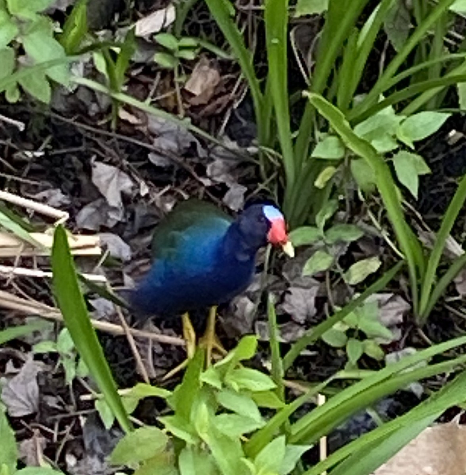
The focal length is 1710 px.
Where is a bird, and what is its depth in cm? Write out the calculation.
Pixel: (205, 262)
Edges: (142, 316), (268, 202)
Span in pixels = sqrt((268 - 142)^2 + (316 - 202)^2) = 170 px
True span ≈ 24.1 cm
Distance = focal length * true span / span in pixels = 1710 * 24.1 / 170 = 242.4 cm
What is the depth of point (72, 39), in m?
2.455
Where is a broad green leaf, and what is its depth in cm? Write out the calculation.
Pixel: (81, 323)
Edges: (56, 228), (126, 430)
Span in pixels = sqrt((126 - 56)^2 + (430 - 228)^2) = 214 px
True span ≈ 25.1 cm
Distance = focal length * true span / span in pixels = 1710 * 25.1 / 214 = 200.6 cm
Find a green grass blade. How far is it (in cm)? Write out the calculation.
Pixel: (382, 187)
Edges: (312, 93), (416, 314)
Span in pixels = sqrt((416 - 312)^2 + (314 - 93)^2) = 244 px
True span ≈ 32.5 cm
Distance = focal length * true span / span in pixels = 1710 * 32.5 / 244 = 227.8 cm
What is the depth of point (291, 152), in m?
2.454
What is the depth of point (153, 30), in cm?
275.7
